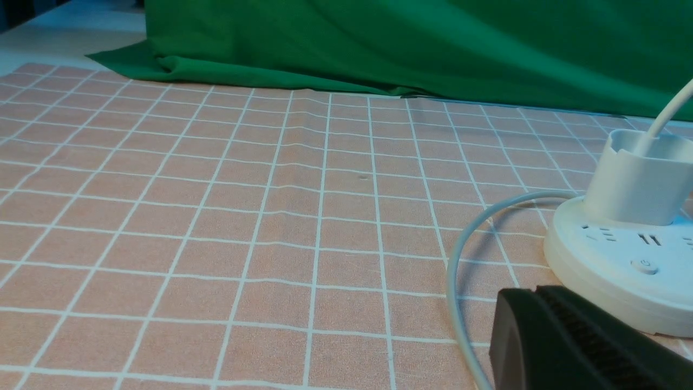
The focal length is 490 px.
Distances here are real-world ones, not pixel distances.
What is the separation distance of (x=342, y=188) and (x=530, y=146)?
0.237 metres

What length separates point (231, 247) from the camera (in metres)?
0.362

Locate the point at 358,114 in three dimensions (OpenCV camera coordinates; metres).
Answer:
(0.012, -0.103, 0.580)

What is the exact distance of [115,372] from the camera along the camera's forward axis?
0.268 m

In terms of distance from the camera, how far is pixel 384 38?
24.09 inches

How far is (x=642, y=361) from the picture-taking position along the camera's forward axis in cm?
8.5

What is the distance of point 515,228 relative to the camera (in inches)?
16.25

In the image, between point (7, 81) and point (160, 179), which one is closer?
point (160, 179)

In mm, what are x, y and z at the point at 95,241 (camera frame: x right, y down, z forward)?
(-183, 29, 355)

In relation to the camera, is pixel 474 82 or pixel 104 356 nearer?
pixel 104 356

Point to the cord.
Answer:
(452, 271)

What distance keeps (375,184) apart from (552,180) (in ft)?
0.596

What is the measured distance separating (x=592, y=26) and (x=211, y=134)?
1.550 ft

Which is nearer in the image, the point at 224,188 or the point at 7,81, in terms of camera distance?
the point at 224,188

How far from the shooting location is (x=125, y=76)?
2.015 feet

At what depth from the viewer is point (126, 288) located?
31.9 centimetres

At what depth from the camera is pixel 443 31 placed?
60.3 cm

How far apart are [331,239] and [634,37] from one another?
19.25 inches
